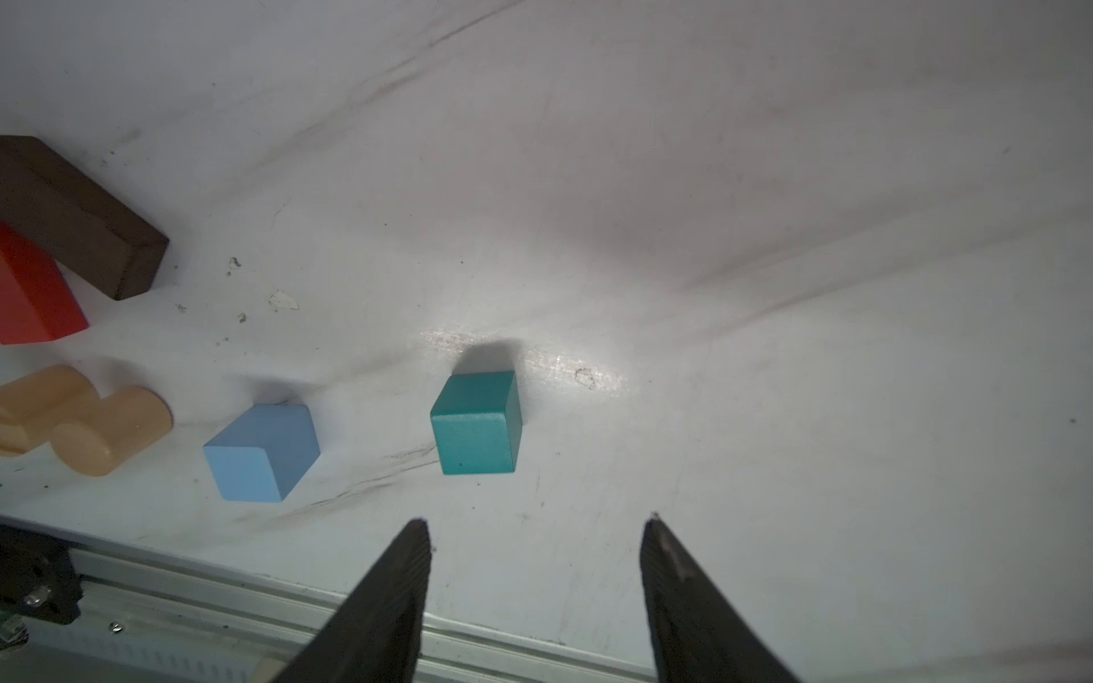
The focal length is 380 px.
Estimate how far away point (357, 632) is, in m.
0.061
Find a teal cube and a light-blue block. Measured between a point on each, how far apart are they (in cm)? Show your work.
Teal cube: at (476, 408), depth ≈ 15.0 cm
Light-blue block: at (263, 451), depth ≈ 16.4 cm
Offset across the image ≈ 9.6 cm
Depth offset = 16.4 - 15.0 = 1.4 cm
Distance = √(offset across the image² + depth offset²) = √(9.6² + 1.4²) = 9.7 cm
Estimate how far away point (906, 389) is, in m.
0.159
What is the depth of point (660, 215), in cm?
14.4
